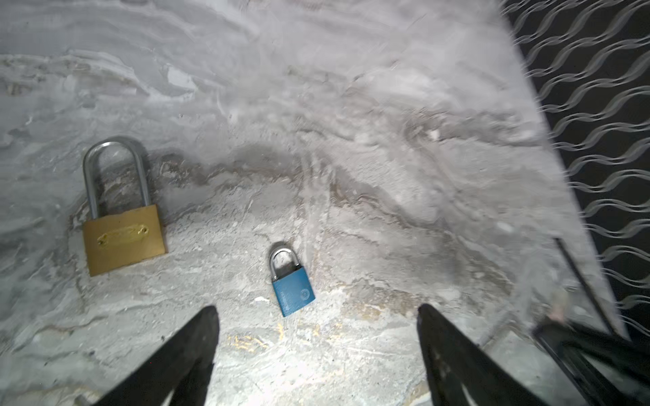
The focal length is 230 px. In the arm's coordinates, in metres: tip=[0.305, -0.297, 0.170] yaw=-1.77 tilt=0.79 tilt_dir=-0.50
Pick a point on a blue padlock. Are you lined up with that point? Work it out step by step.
Blue padlock: pixel (292, 286)
Going straight down, the gripper lands at: (275, 284)
Error right in the picture ≈ 0.018 m
Error up in the picture ≈ -0.003 m
Picture right, in the arm's axes = (cos(yaw), sin(yaw)) = (cos(-1.77), sin(-1.77)) = (-0.198, -0.980)
Picture up, in the arm's axes = (-sin(yaw), cos(yaw)) = (0.980, -0.198)
Move = error right · picture right + error up · picture up = 0.018 · (-0.198, -0.980) + (-0.003) · (0.980, -0.198) = (-0.007, -0.017) m
New position = tip + move = (0.305, -0.297) + (-0.007, -0.017) = (0.298, -0.314) m
Distance to move = √((-0.007)² + (-0.017)²) = 0.018 m
Lined up (within 0.02 m)? 0.018 < 0.02, so yes
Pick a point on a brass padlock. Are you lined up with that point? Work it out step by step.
Brass padlock: pixel (123, 239)
Going straight down, the gripper lands at: (275, 284)
Error right in the picture ≈ -0.135 m
Error up in the picture ≈ 0.040 m
Picture right, in the arm's axes = (cos(yaw), sin(yaw)) = (cos(-1.77), sin(-1.77)) = (-0.198, -0.980)
Picture up, in the arm's axes = (-sin(yaw), cos(yaw)) = (0.980, -0.198)
Move = error right · picture right + error up · picture up = -0.135 · (-0.198, -0.980) + 0.040 · (0.980, -0.198) = (0.066, 0.124) m
New position = tip + move = (0.305, -0.297) + (0.066, 0.124) = (0.371, -0.173) m
Distance to move = √(0.066² + 0.124²) = 0.140 m
Lined up (within 0.02 m)? 0.140 ≥ 0.02, so no
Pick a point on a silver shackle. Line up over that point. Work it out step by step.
Silver shackle: pixel (123, 141)
Going straight down, the gripper lands at: (275, 284)
Error right in the picture ≈ -0.155 m
Error up in the picture ≈ 0.129 m
Picture right, in the arm's axes = (cos(yaw), sin(yaw)) = (cos(-1.77), sin(-1.77)) = (-0.198, -0.980)
Picture up, in the arm's axes = (-sin(yaw), cos(yaw)) = (0.980, -0.198)
Move = error right · picture right + error up · picture up = -0.155 · (-0.198, -0.980) + 0.129 · (0.980, -0.198) = (0.157, 0.126) m
New position = tip + move = (0.305, -0.297) + (0.157, 0.126) = (0.462, -0.171) m
Distance to move = √(0.157² + 0.126²) = 0.201 m
Already lined up (within 0.02 m)? 0.201 ≥ 0.02, so no
